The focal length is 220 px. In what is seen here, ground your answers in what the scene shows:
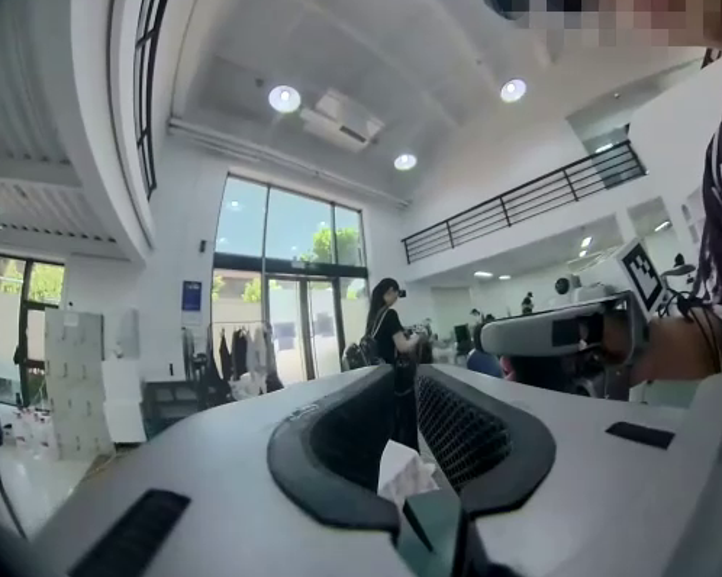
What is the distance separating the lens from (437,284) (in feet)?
24.624

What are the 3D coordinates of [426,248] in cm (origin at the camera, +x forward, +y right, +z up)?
(604.8, 189.4, 114.2)

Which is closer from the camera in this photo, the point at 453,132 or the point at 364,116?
the point at 364,116

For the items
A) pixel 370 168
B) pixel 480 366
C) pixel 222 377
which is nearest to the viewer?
pixel 480 366

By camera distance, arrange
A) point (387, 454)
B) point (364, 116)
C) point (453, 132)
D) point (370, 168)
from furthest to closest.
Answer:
point (370, 168) > point (453, 132) > point (364, 116) > point (387, 454)

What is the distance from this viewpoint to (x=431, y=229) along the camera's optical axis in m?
5.895

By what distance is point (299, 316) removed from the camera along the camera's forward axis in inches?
185.58

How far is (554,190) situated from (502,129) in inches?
87.87

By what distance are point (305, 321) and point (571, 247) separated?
23.127ft

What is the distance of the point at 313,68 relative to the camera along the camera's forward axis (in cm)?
311.1

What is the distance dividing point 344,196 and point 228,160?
3.005 metres

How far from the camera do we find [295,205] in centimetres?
508.5

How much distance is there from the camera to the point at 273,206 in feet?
15.524

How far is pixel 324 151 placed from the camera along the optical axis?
5056 millimetres

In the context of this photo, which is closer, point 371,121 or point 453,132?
point 371,121

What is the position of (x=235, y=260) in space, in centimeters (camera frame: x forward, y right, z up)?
(405.3, -243.4, 49.2)

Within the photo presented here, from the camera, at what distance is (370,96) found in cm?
388.7

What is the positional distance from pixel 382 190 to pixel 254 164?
364.3 centimetres

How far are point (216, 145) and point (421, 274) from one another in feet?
19.325

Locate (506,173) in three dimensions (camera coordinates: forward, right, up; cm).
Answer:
(402.6, 340.8, 271.6)

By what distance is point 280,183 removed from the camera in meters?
4.773

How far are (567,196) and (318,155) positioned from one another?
5903 mm

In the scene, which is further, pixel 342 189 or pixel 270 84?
pixel 342 189
